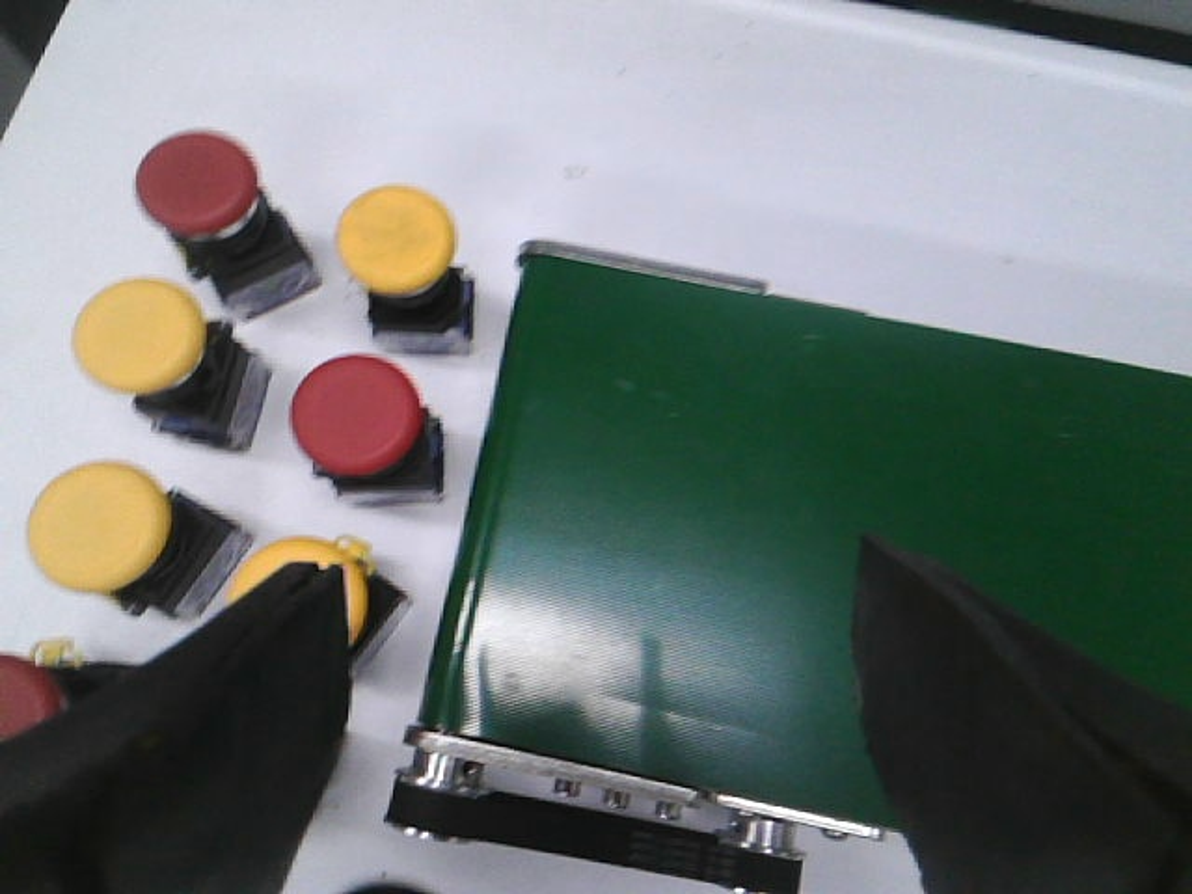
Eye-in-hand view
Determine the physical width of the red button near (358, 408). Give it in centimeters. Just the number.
3.6
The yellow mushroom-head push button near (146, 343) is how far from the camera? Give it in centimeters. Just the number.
27.1
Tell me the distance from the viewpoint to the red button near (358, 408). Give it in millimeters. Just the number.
269
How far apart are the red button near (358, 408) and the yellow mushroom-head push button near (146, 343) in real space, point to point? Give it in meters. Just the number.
0.066
